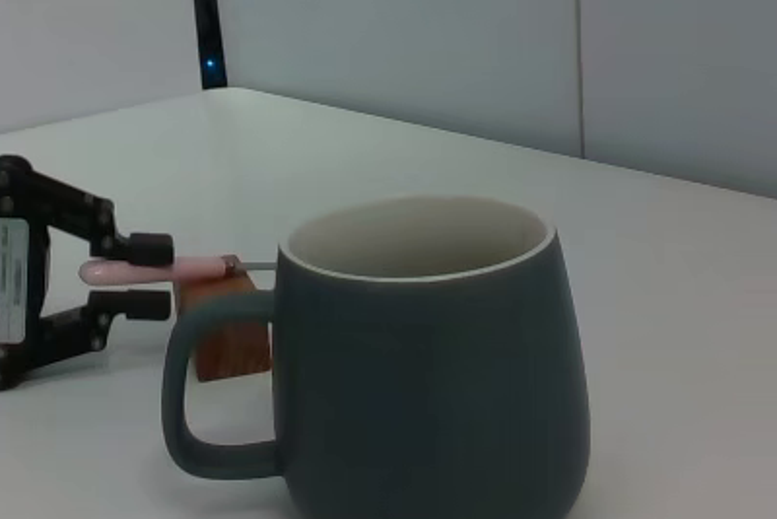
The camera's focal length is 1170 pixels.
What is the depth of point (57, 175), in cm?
80.3
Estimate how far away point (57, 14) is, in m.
0.951
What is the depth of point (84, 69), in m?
0.973
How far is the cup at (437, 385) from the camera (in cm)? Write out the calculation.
Physical span ≈ 12.1 cm
Edge pixels: (164, 385), (585, 385)
Span in pixels = 585 − 164 = 421 px
Distance from the camera = focal length × physical span / span in pixels = 1170 × 12.1 / 421 = 33.6 cm
